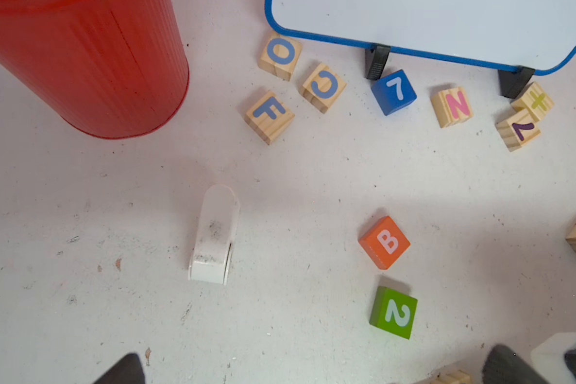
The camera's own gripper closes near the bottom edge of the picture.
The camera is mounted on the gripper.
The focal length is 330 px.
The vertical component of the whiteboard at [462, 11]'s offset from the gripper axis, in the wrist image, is nine centimetres up.
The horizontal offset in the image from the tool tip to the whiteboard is fourteen centimetres to the right.
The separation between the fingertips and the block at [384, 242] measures eighteen centimetres.
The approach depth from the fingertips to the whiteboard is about twenty-five centimetres.
